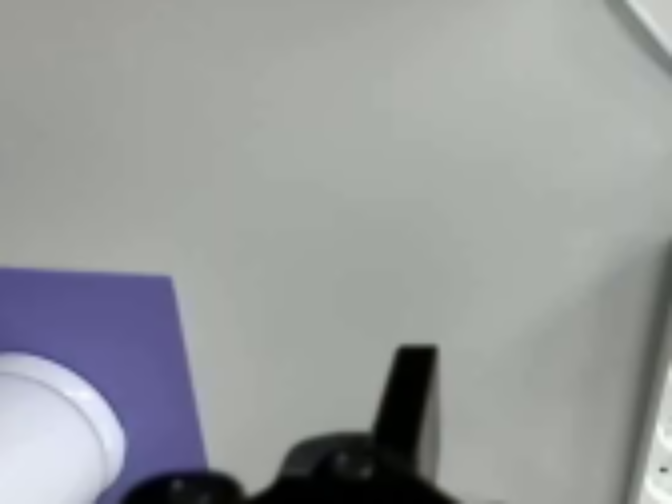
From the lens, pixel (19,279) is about 0.708 m away.
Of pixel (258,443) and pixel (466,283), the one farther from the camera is pixel (258,443).
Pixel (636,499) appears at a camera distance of 0.597 m.
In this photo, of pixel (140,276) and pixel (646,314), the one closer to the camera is pixel (646,314).
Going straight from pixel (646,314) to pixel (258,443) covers 0.314 m.
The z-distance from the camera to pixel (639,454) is 0.599 m.
